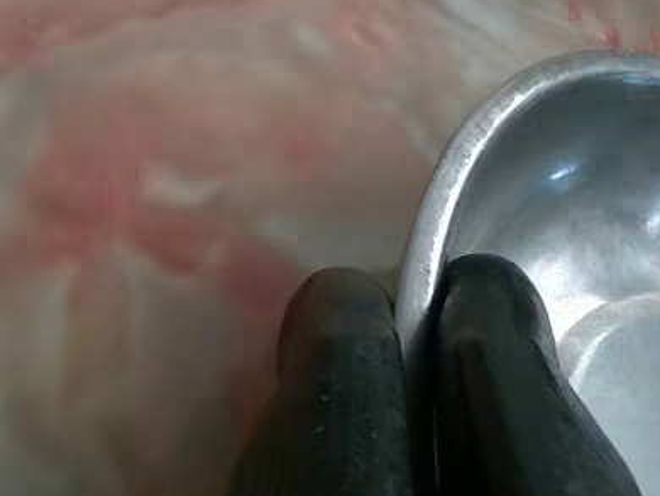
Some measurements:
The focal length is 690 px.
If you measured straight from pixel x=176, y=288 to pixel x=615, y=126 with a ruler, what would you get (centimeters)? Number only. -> 10.0
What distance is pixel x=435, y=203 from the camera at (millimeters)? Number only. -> 112
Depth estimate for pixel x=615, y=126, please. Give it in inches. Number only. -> 5.9
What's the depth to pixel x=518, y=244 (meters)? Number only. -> 0.148
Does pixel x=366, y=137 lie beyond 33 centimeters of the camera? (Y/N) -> N
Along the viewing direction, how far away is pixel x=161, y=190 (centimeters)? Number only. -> 13.4
